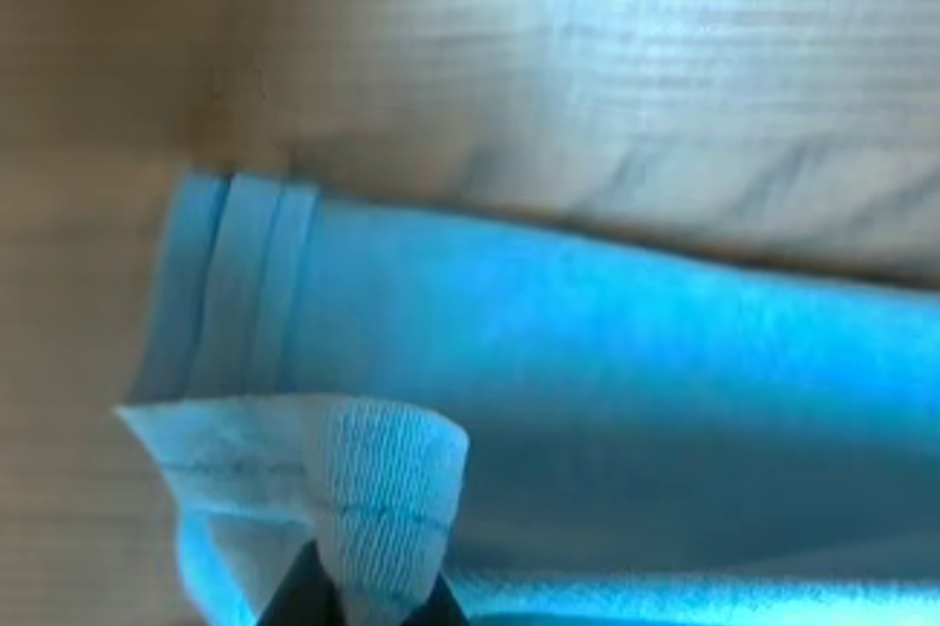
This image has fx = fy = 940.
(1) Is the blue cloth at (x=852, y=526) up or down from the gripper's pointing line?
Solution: down
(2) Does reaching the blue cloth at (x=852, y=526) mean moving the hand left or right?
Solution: right
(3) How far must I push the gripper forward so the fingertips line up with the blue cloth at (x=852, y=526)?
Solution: 3.0 in
